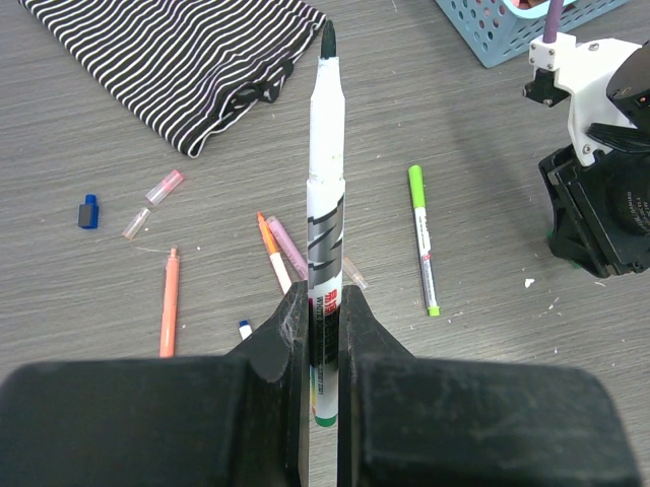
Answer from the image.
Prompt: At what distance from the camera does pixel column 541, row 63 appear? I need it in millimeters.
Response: 248

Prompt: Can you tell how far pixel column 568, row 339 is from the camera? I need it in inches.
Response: 13.7

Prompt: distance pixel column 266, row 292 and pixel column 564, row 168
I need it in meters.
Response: 0.253

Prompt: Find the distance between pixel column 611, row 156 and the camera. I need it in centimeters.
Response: 25.8

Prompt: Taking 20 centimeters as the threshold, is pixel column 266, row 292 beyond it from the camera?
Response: Yes.

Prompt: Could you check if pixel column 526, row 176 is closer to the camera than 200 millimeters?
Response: No.

